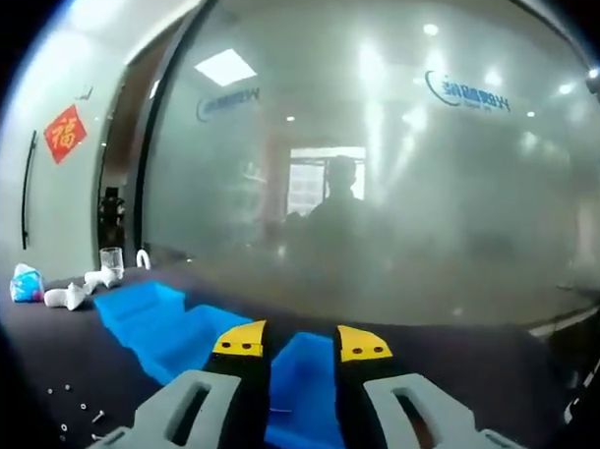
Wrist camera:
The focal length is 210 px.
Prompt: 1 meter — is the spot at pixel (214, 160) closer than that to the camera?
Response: yes

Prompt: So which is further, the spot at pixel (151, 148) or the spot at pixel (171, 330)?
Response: spot at pixel (151, 148)

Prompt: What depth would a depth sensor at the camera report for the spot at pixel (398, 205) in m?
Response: 0.363

